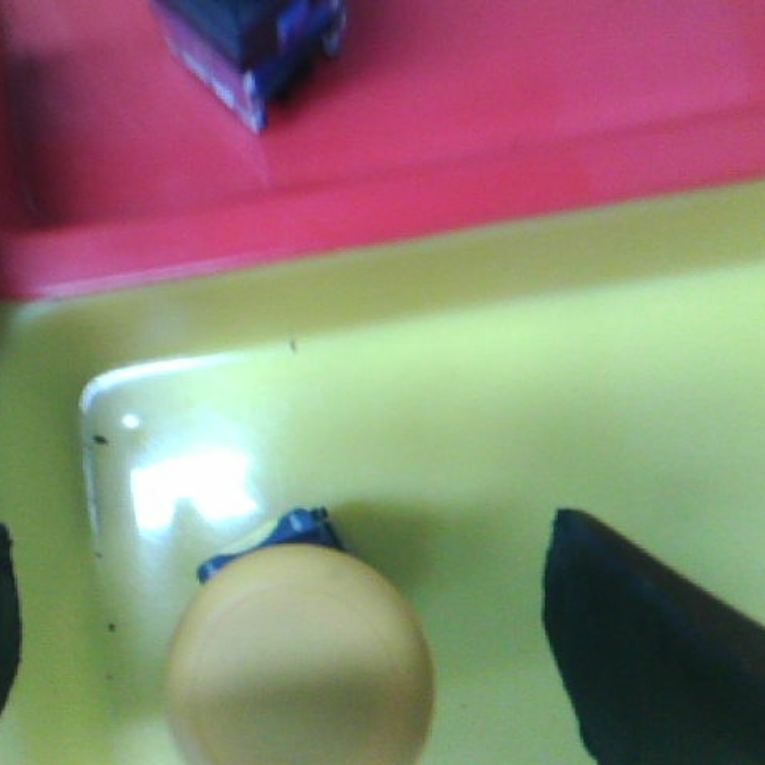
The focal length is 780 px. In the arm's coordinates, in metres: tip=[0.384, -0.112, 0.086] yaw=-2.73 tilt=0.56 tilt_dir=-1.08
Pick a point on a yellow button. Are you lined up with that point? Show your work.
Yellow button: pixel (302, 662)
Spot straight below the gripper: (297, 579)
Gap right in the picture ≈ 0.001 m
Gap up in the picture ≈ -0.010 m
Picture right, in the arm's axes = (cos(yaw), sin(yaw)) = (cos(-2.73), sin(-2.73)) = (-0.916, -0.400)
Picture up, in the arm's axes = (-sin(yaw), cos(yaw)) = (0.400, -0.916)
Move = gap right × picture right + gap up × picture up = 0.001 × (-0.916, -0.400) + (-0.010) × (0.400, -0.916) = (-0.005, 0.009) m
Target = tip + move = (0.384, -0.112) + (-0.005, 0.009) = (0.379, -0.103) m
Distance to move = √((-0.005)² + 0.009²) = 0.010 m
Lined up (within 0.02 m)? 0.010 < 0.02, so yes
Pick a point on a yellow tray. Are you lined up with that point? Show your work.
Yellow tray: pixel (447, 389)
Spot straight below the gripper: (297, 579)
Gap right in the picture ≈ 0.033 m
Gap up in the picture ≈ 0.039 m
Picture right, in the arm's axes = (cos(yaw), sin(yaw)) = (cos(-2.73), sin(-2.73)) = (-0.916, -0.400)
Picture up, in the arm's axes = (-sin(yaw), cos(yaw)) = (0.400, -0.916)
Move = gap right × picture right + gap up × picture up = 0.033 × (-0.916, -0.400) + 0.039 × (0.400, -0.916) = (-0.015, -0.049) m
Target = tip + move = (0.384, -0.112) + (-0.015, -0.049) = (0.369, -0.161) m
Distance to move = √((-0.015)² + (-0.049)²) = 0.051 m
Lined up (within 0.02 m)? 0.051 ≥ 0.02, so no
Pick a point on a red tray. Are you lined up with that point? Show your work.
Red tray: pixel (85, 168)
Spot straight below the gripper: (297, 579)
Gap right in the picture ≈ -0.053 m
Gap up in the picture ≈ 0.095 m
Picture right, in the arm's axes = (cos(yaw), sin(yaw)) = (cos(-2.73), sin(-2.73)) = (-0.916, -0.400)
Picture up, in the arm's axes = (-sin(yaw), cos(yaw)) = (0.400, -0.916)
Move = gap right × picture right + gap up × picture up = -0.053 × (-0.916, -0.400) + 0.095 × (0.400, -0.916) = (0.087, -0.066) m
Target = tip + move = (0.384, -0.112) + (0.087, -0.066) = (0.471, -0.178) m
Distance to move = √(0.087² + (-0.066)²) = 0.109 m
Lined up (within 0.02 m)? 0.109 ≥ 0.02, so no
